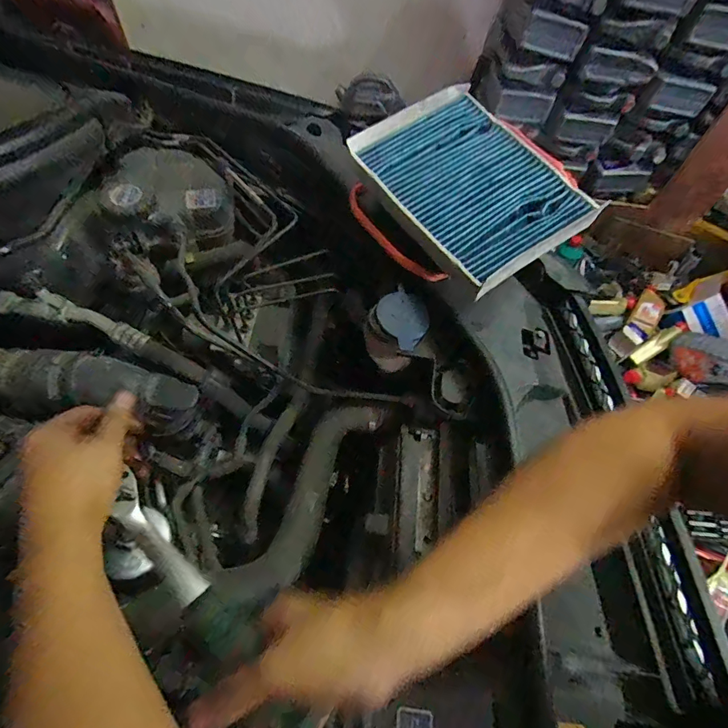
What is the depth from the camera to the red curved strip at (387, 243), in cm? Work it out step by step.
Opposite edges: (350, 190), (437, 282)
Real size parallel to the image plane: about 16.5 cm
Size in pixels = sqrt((437 - 350)^2 + (282 - 190)^2) = 127 px
Focal length: about 420 px
Distance from the camera = focal length * real size / size in pixels = 420 * 16.5 / 127 = 54.6 cm
